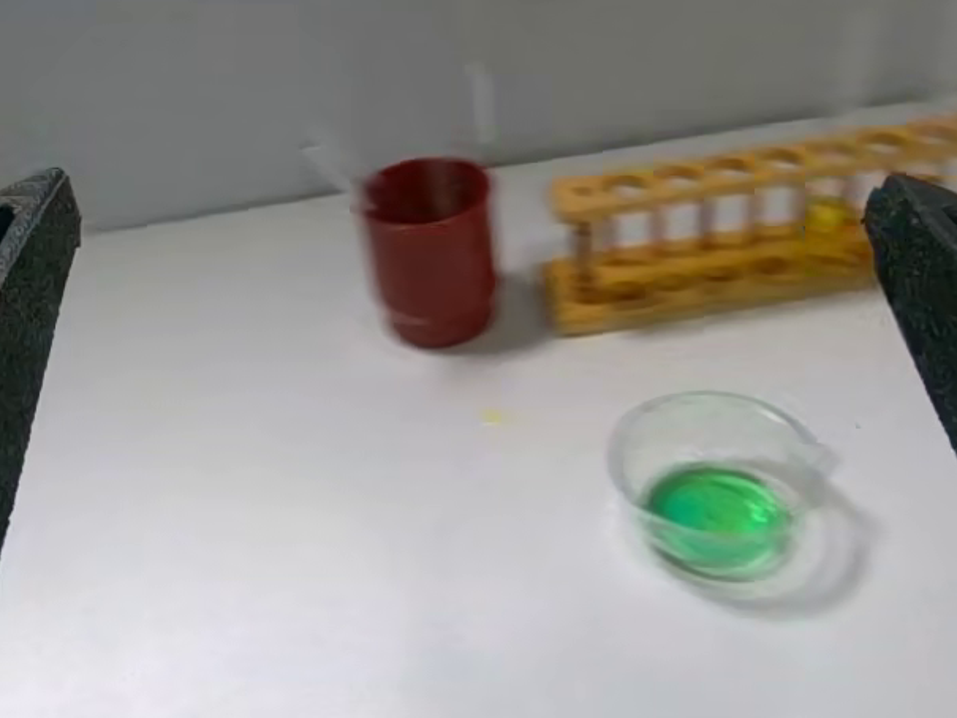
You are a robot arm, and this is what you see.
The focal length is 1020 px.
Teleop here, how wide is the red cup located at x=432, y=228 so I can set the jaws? around 7.0 cm
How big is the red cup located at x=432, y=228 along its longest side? around 11.4 cm
